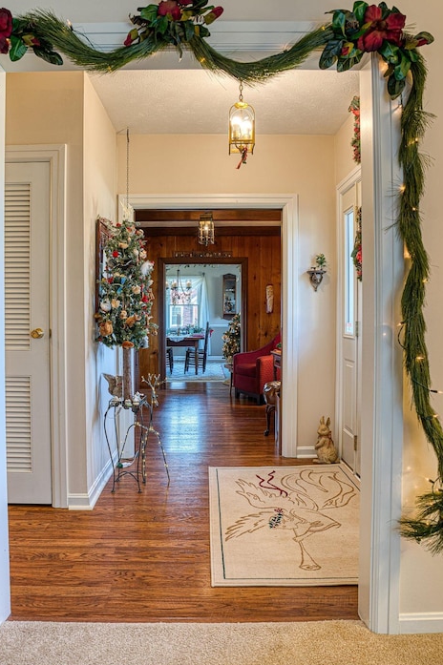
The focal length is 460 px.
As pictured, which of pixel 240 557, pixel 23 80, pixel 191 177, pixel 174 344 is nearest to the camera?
pixel 240 557

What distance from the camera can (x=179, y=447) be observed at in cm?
449

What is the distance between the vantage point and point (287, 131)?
3.97m

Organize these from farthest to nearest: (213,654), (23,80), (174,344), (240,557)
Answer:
(174,344) > (23,80) > (240,557) > (213,654)

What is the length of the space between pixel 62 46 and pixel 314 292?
293cm

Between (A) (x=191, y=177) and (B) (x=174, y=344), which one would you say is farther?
(B) (x=174, y=344)

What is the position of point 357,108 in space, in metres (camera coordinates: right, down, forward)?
(0.86, -1.42, 2.90)

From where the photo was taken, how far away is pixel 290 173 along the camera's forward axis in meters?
4.08

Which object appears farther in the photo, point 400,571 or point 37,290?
point 37,290

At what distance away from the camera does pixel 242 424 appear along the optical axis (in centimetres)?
548

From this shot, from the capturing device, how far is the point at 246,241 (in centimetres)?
815

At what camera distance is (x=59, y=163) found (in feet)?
9.49

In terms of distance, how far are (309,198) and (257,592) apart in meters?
3.15

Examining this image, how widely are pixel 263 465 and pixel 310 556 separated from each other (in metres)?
1.52

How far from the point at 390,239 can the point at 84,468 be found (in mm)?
2365

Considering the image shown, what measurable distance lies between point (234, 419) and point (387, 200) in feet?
14.0

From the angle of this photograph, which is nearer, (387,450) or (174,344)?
(387,450)

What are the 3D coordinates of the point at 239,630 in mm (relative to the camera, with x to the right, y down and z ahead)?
(69, 1203, 1894)

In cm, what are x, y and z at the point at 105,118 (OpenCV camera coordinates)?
(-90, -167, 349)

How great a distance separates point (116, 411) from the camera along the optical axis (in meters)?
3.53

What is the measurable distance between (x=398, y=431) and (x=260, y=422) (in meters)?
3.84

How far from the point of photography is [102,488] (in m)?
3.39

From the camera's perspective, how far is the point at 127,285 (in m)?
3.28
